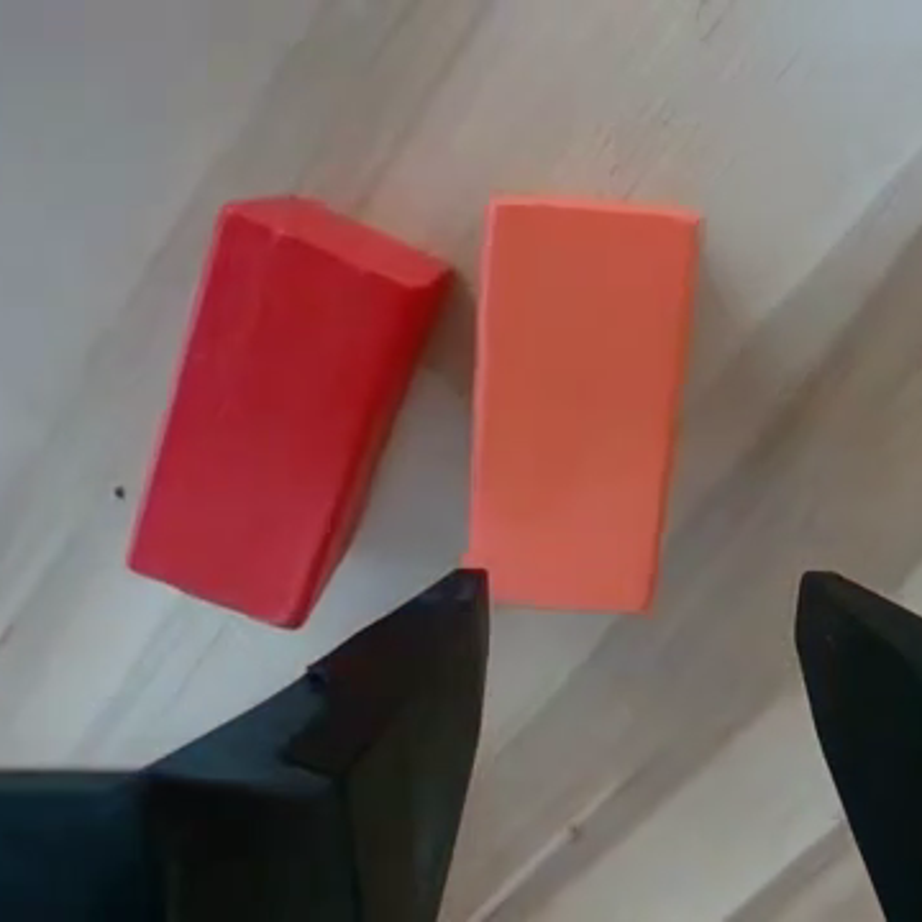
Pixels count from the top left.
The physical length of the salmon block at (580,403) comes to roughly 5.9 centimetres.
The distance separating the salmon block at (580,403) and the red block at (288,411) is roughly 4.0 centimetres.
The breadth of the salmon block at (580,403) is about 2.9 centimetres.
